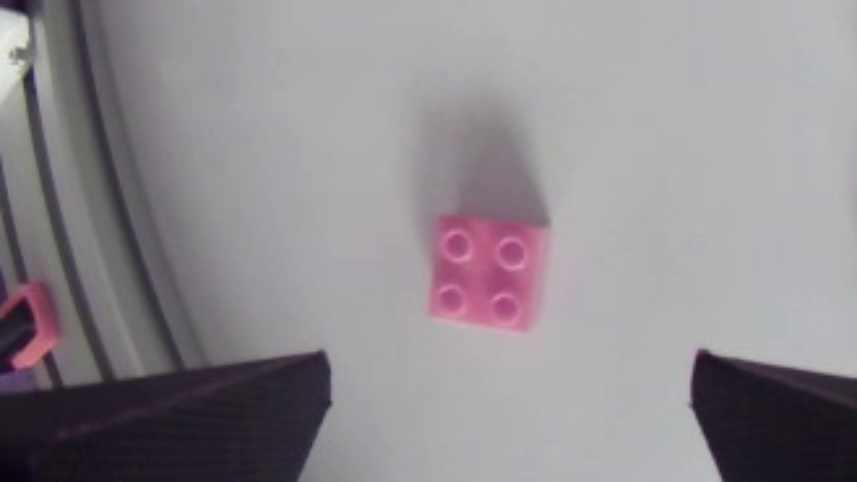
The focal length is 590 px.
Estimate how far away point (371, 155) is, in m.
0.198
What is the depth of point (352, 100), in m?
0.199
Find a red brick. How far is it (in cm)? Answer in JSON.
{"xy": [491, 267], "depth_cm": 17.0}
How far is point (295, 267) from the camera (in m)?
0.204
